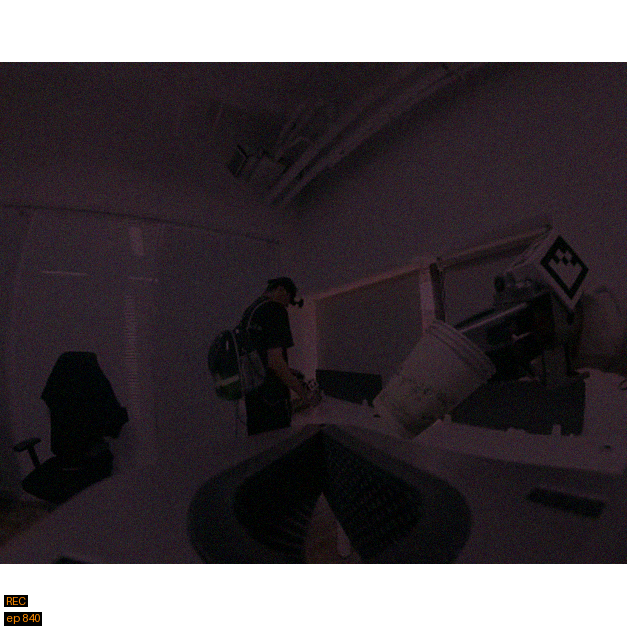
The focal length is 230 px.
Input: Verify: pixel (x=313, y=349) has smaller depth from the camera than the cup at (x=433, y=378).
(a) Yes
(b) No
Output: b
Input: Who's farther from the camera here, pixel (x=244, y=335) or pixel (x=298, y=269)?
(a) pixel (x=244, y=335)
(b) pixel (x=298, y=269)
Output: b
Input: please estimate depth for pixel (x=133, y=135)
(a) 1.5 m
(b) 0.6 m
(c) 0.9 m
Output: a
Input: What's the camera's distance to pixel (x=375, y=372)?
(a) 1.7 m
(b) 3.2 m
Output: a
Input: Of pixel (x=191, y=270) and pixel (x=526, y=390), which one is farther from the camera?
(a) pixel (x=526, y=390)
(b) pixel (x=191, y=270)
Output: b
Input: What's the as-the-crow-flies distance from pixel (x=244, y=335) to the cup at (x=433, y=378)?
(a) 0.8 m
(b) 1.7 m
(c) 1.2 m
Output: c
